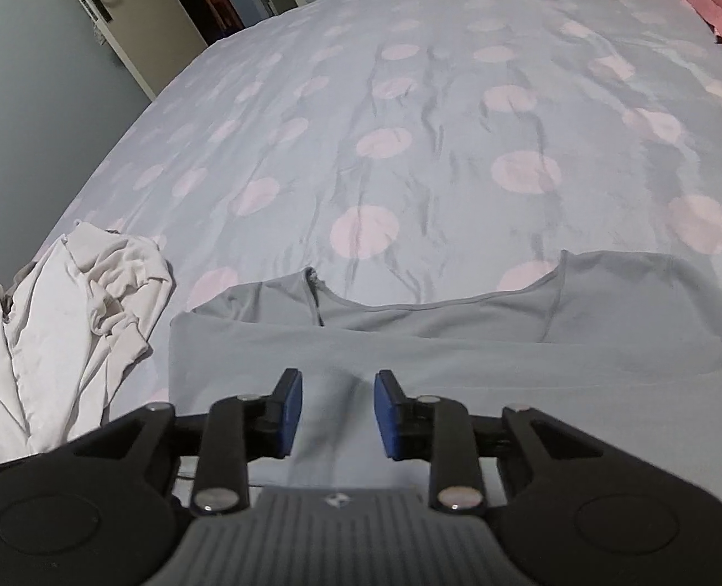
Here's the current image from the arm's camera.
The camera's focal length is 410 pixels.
what's the real distance the point at (89, 33) to the neckline near (436, 310)
Tell me briefly.

About 85.0 in.

how far between the point at (452, 506) and the point at (10, 155)
Answer in a sentence.

My estimate is 77.1 in.

Who is nearer to the camera, the point at (10, 155) or the neckline near (436, 310)? Answer in a sentence.

The closer one is the neckline near (436, 310).

quick q: the point at (515, 135) under 20 in from the cam? (Y/N)

Y

What's farther from the viewpoint: the point at (120, 48) or the point at (538, 50)? Answer in a sentence.

The farther one is the point at (120, 48).

closest to cam between the point at (452, 506) and the point at (89, 33)? Answer in a sentence.

That's the point at (452, 506).

